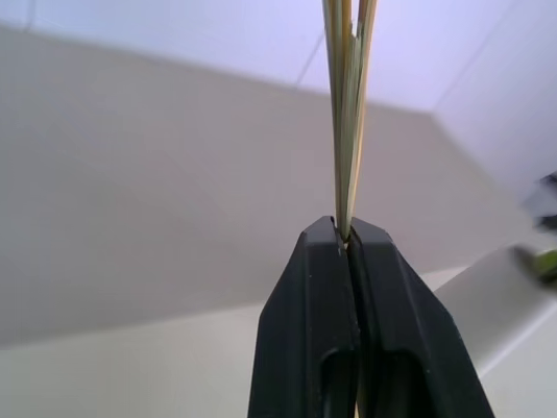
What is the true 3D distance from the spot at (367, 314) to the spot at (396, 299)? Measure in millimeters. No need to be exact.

6 mm.

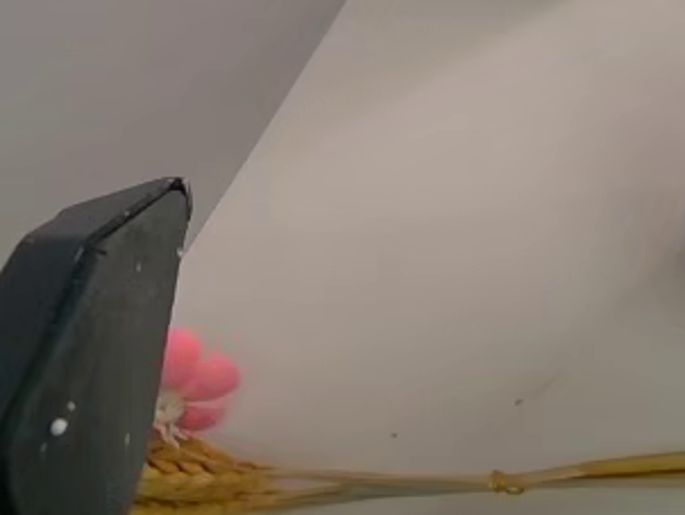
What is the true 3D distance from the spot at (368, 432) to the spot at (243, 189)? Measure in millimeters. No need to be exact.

125 mm.

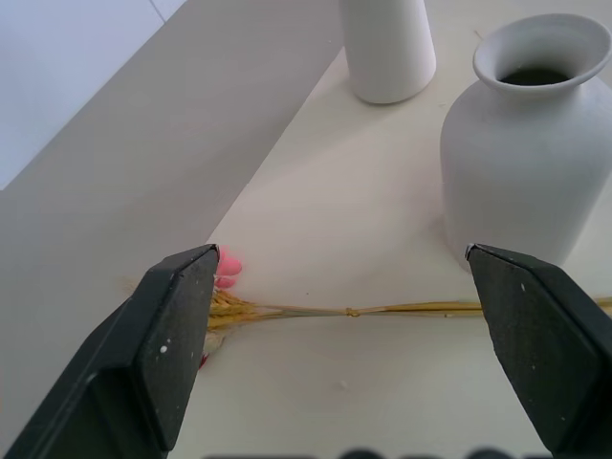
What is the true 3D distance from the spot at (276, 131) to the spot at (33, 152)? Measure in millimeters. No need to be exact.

412 mm.

